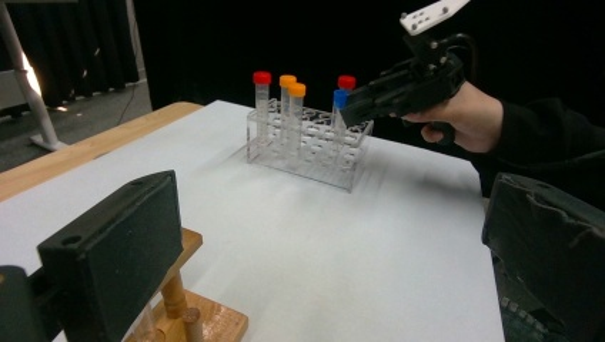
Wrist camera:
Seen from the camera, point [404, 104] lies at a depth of 13.4 in.
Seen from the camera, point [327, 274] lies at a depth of 11.4 in.
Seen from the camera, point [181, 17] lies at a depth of 51.7 in.
